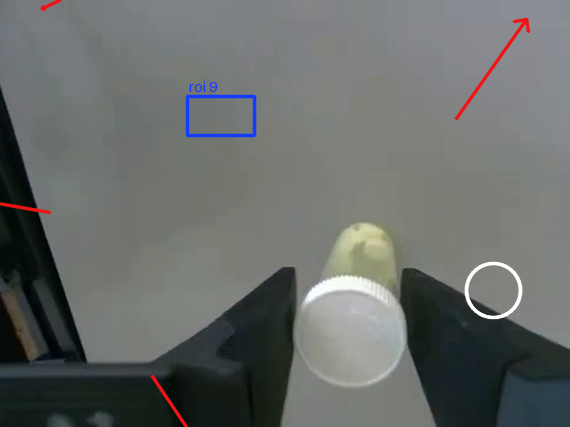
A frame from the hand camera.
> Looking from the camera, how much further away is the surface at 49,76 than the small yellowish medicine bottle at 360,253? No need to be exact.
4 cm
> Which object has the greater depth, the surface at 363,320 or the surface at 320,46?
the surface at 320,46
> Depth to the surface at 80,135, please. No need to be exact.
16 cm
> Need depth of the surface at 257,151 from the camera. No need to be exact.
14 cm
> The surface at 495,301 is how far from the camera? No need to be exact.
14 cm
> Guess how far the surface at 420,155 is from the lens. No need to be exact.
13 cm
